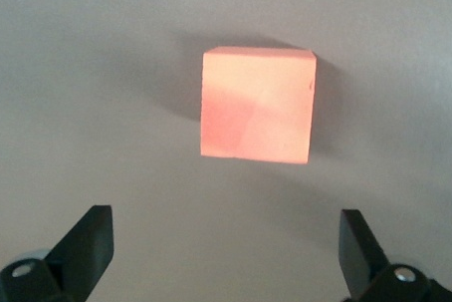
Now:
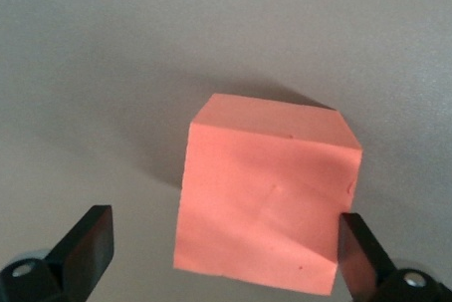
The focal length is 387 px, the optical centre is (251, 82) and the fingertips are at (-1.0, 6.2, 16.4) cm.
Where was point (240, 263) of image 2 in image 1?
[245, 145]
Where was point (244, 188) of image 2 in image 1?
[243, 93]
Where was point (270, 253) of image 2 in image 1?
[264, 136]
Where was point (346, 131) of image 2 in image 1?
[310, 54]
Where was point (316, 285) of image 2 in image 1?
[297, 155]
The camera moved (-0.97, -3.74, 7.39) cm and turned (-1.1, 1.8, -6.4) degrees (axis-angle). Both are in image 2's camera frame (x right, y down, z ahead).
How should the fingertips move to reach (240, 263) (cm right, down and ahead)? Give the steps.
In image 1: (245, 145)
Lens distortion: small
With the camera's turn undone = (245, 145) rotated by (1.1, -1.8, 6.4) degrees = (226, 136)
Parallax in y = 136 - 263 = -127 px
Pixels from centre = 136 - 82 = 54 px
Depth = (focal length · move down - pixels from centre · move ahead) / parallax = (387 · (-3.74) - 54 · 7.39) / (-127) = (-1447.38 - 399.06) / (-127) = -1846.44 / (-127) = 14.5 cm
Right of the camera = (x - centre x) · depth / focal length = (240 - 251) · 14.5 / 387 = -0.4 cm
Down from the camera = (y - centre y) · depth / focal length = (263 - 82) · 14.5 / 387 = 6.8 cm
Offset = (right, down, depth) - fingertips = (-0.4, 6.8, 14.5) - (-1.0, 6.2, 16.4) = (0.6, 0.6, -1.9) cm
Between the fingers? yes
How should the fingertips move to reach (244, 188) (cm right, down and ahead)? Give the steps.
In image 1: (243, 93)
Lens distortion: small
With the camera's turn undone = (243, 93) rotated by (1.1, -1.8, 6.4) degrees = (230, 84)
Parallax in y = 84 - 188 = -104 px
Pixels from centre = 84 - 82 = 2 px
Depth = (focal length · move down - pixels from centre · move ahead) / parallax = (387 · (-3.74) - 2 · 7.39) / (-104) = (-1447.38 - 14.78) / (-104) = -1462.16 / (-104) = 14.1 cm
Right of the camera = (x - centre x) · depth / focal length = (244 - 251) · 14.1 / 387 = -0.3 cm
Down from the camera = (y - centre y) · depth / focal length = (188 - 82) · 14.1 / 387 = 3.9 cm
Offset = (right, down, depth) - fingertips = (-0.3, 3.9, 14.1) - (-1.0, 6.2, 16.4) = (0.7, -2.3, -2.3) cm
Between the fingers? no
